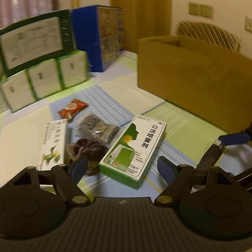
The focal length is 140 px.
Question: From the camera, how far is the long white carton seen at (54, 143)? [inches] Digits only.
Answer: 7.9

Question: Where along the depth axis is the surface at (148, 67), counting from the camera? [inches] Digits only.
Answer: 12.2

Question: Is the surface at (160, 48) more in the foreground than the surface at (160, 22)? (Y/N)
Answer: Y

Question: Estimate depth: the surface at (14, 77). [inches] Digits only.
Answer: 10.2

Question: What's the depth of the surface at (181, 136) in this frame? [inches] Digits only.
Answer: 9.7

